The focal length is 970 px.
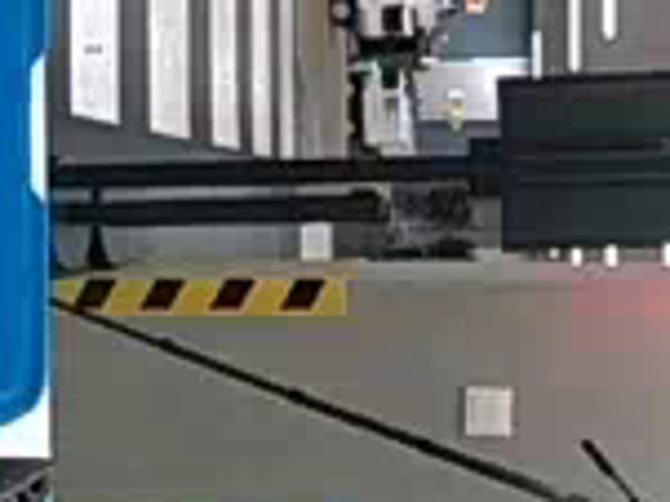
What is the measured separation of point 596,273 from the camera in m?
2.597

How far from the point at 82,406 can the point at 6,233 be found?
224.0cm

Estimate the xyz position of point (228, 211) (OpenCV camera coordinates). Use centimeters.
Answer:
(-28.8, -11.2, 267.0)

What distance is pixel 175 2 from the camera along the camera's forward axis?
148.67 inches

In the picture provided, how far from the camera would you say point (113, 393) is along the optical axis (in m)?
2.687

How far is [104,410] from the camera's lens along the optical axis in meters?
2.691

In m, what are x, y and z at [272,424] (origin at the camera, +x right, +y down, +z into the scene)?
(-0.163, 0.464, 2.636)

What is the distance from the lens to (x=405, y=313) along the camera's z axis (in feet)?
8.471

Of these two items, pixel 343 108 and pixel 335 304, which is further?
pixel 343 108

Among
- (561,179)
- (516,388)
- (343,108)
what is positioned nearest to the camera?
(561,179)

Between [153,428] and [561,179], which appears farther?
[153,428]

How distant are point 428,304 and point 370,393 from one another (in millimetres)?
284

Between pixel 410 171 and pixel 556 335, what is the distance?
0.944 metres

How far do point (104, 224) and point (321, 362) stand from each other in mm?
714

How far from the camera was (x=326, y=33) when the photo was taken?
808.1cm

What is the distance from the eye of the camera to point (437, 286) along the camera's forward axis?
101.14 inches

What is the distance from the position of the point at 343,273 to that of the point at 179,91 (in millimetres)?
1547

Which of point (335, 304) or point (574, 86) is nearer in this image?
point (574, 86)

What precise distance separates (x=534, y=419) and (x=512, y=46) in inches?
242.98

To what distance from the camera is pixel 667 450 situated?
2.507 m

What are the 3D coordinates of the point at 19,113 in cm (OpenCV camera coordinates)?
(-17.9, -7.9, 55.8)

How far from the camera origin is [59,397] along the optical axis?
270.5cm

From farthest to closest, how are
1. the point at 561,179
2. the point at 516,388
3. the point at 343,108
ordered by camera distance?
1. the point at 343,108
2. the point at 516,388
3. the point at 561,179
